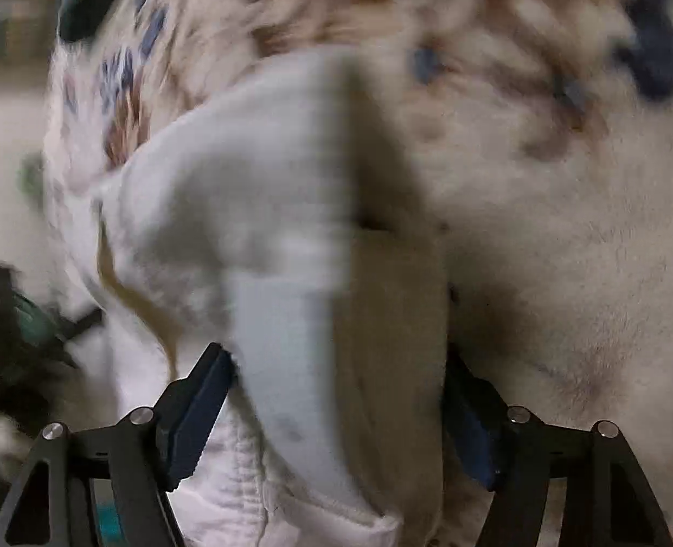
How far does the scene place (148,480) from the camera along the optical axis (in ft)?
0.16

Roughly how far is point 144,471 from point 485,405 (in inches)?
3.10

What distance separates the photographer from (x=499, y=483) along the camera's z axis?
5.4 cm

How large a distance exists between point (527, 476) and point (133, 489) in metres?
0.08

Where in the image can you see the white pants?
(247,195)

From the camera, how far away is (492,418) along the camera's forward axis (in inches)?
2.65

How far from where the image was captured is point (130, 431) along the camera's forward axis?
0.204ft

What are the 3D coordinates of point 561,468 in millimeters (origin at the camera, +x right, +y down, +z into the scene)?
(51, 44, 52)

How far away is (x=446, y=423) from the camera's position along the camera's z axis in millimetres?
83

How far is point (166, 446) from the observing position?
62 mm

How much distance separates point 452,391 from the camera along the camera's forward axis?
82 mm

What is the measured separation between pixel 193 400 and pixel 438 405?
0.217ft

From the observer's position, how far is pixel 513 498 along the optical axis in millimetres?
45

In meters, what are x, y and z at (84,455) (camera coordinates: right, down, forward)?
(-0.060, 0.045, 0.054)

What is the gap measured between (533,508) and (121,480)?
79 mm
